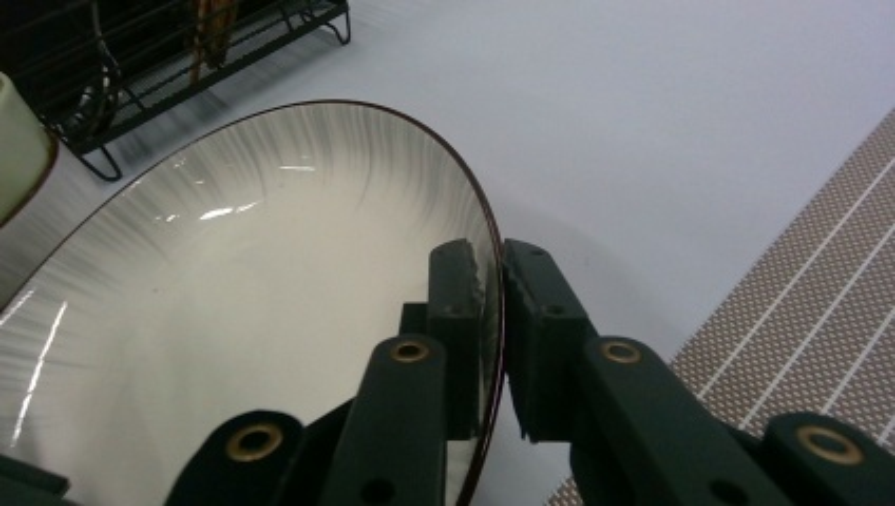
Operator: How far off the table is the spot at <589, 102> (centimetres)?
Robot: approximately 0.0 centimeters
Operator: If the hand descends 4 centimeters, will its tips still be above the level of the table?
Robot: yes
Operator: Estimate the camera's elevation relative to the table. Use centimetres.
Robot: approximately 14.9 centimeters
